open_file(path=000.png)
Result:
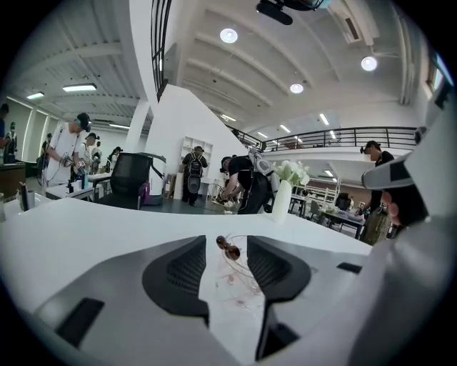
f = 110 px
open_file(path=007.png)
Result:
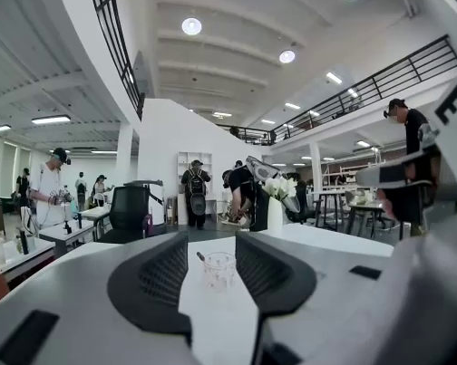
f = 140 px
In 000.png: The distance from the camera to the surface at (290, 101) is 5.2m.
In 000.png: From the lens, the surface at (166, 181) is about 2.9m away.
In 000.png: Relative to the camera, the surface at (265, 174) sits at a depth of 1.2m.
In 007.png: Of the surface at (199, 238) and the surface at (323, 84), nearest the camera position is the surface at (199, 238).
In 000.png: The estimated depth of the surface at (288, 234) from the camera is 0.4m.
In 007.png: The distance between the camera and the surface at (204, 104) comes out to 8.0m.
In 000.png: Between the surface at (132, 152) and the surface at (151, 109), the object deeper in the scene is the surface at (151, 109).
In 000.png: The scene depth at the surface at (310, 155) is 4.0m.
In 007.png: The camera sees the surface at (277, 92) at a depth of 6.4m.
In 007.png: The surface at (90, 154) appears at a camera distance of 4.2m.
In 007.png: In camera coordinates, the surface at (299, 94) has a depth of 6.0m.
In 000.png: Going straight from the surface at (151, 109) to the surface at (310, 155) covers 6.2m.
